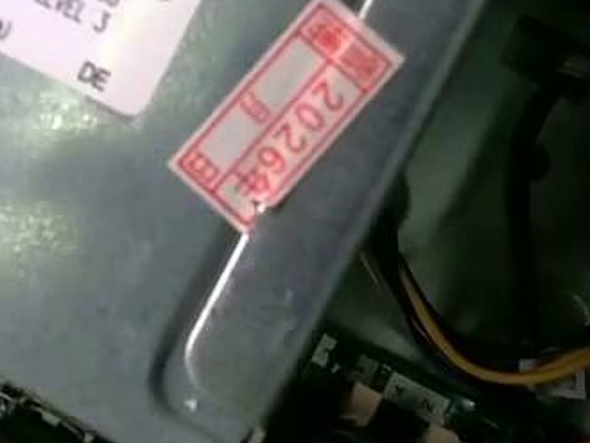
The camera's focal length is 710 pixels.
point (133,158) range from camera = 45 millimetres
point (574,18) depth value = 195 millimetres
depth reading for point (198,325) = 46 millimetres
